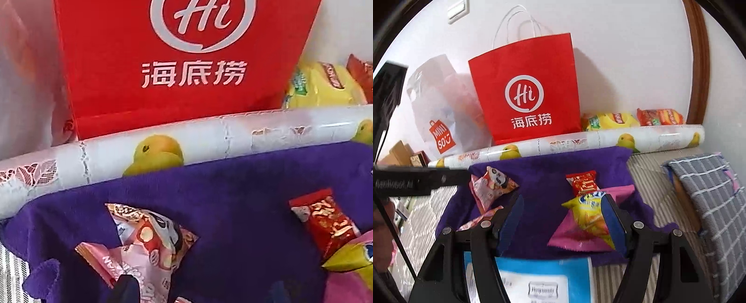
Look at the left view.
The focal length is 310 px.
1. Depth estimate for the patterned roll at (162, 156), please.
The patterned roll at (162, 156) sits about 10.0 in away.
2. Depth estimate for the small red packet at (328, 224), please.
The small red packet at (328, 224) sits about 10.0 in away.
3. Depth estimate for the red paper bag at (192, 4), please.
The red paper bag at (192, 4) sits about 8.8 in away.
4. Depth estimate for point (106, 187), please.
Point (106, 187) sits about 9.7 in away.
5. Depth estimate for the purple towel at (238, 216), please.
The purple towel at (238, 216) sits about 10.7 in away.
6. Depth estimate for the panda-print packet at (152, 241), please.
The panda-print packet at (152, 241) sits about 7.4 in away.
